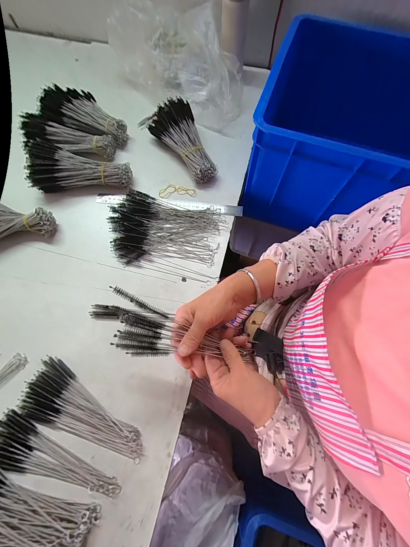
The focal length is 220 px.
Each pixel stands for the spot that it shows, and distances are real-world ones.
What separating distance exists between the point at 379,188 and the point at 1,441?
2.442 ft

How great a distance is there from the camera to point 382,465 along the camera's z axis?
0.572ft

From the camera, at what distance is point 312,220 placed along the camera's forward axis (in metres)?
0.51

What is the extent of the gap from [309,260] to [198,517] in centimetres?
59.4

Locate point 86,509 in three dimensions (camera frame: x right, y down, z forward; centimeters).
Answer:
(-16.7, 33.4, 32.2)

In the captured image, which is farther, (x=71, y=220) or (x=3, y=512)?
(x=71, y=220)

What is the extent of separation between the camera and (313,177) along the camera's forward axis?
42.1 centimetres

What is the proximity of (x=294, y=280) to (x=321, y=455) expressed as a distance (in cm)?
21.7

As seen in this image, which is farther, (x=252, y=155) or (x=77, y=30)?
(x=77, y=30)

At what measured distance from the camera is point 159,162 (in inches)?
21.94

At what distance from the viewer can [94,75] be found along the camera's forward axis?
640 millimetres

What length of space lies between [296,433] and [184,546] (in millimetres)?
419

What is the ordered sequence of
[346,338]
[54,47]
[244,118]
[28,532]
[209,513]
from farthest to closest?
[54,47]
[244,118]
[209,513]
[28,532]
[346,338]

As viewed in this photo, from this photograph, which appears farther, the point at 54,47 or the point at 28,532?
the point at 54,47

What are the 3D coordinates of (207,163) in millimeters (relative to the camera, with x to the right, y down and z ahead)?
(7, -246, 502)

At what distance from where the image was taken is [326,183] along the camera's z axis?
0.42m

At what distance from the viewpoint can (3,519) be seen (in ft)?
1.02

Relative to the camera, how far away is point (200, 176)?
503mm

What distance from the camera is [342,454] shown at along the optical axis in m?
0.21

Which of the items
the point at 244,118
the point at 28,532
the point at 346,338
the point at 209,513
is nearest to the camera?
the point at 346,338

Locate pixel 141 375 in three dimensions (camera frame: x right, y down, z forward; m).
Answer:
(-0.108, 0.175, 0.388)

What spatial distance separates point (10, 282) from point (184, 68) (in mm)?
630

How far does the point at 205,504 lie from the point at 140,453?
0.31 m
